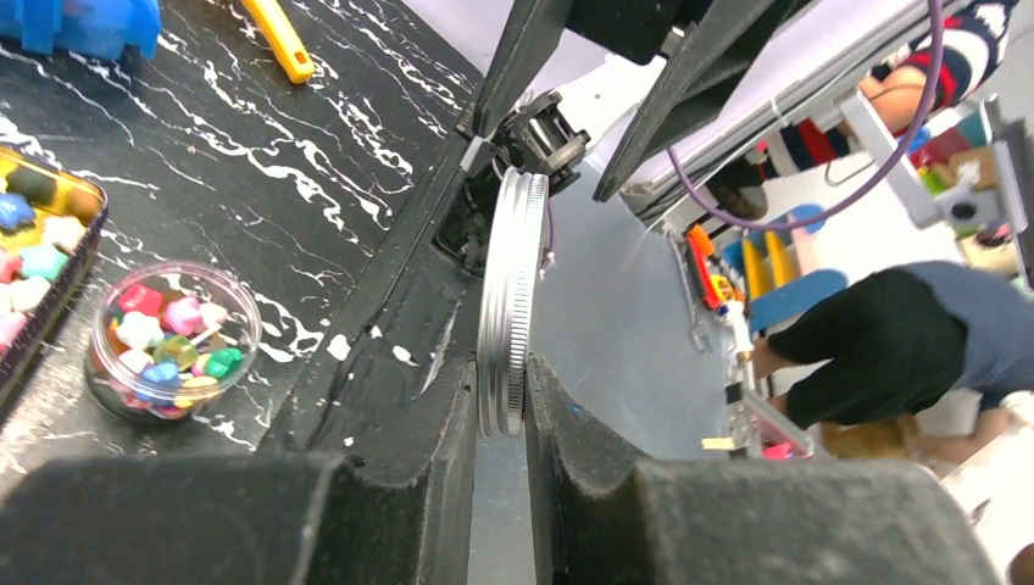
est. length of the round silver lid - 7 cm
the blue bin seen at <92, 27> compared to the round silver lid, nearer - the round silver lid
the yellow scoop range from camera - 50 cm
